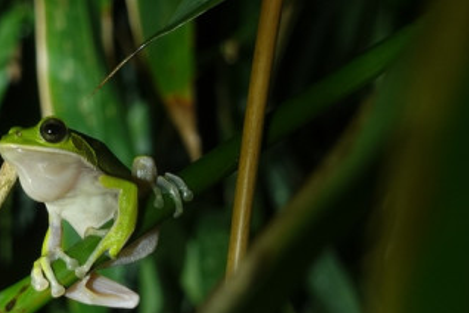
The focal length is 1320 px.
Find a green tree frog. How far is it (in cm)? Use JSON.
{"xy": [87, 204], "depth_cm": 37.0}
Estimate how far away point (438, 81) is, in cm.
17.4
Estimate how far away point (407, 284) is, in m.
0.173
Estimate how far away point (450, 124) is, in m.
0.174
